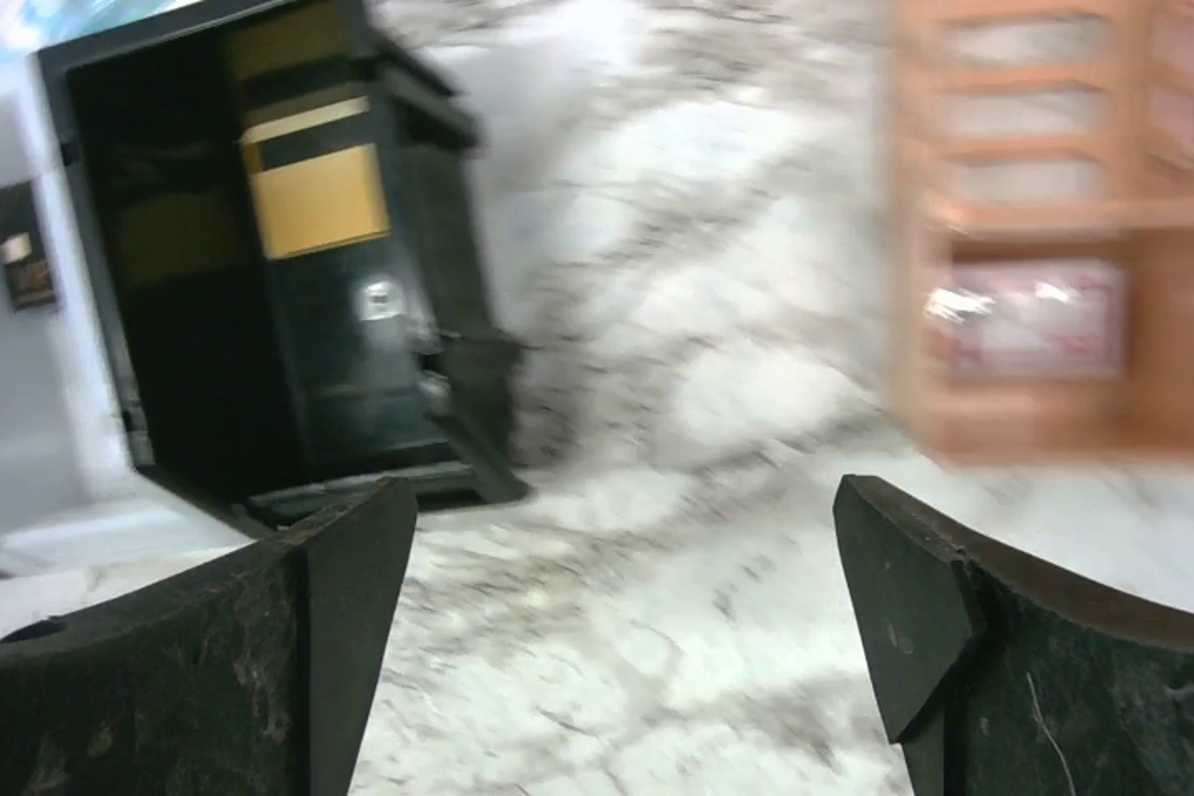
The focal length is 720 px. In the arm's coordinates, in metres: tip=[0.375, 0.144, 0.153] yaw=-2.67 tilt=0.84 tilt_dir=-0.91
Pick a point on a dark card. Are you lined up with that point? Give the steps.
Dark card: at (25, 264)
Going straight down, the gripper lands at: (707, 429)
Error right in the picture: about -0.321 m
Error up in the picture: about 0.074 m
Picture right, in the arm's axes = (cos(yaw), sin(yaw)) = (cos(-2.67), sin(-2.67)) = (-0.891, -0.454)
Picture up, in the arm's axes = (-sin(yaw), cos(yaw)) = (0.454, -0.891)
Move = error right * picture right + error up * picture up = -0.321 * (-0.891, -0.454) + 0.074 * (0.454, -0.891) = (0.320, 0.080) m
New position = tip + move = (0.375, 0.144) + (0.320, 0.080) = (0.695, 0.224) m
Length of the move = sqrt(0.320^2 + 0.080^2) = 0.330 m
Lined up (within 0.02 m)? 0.330 >= 0.02, so no
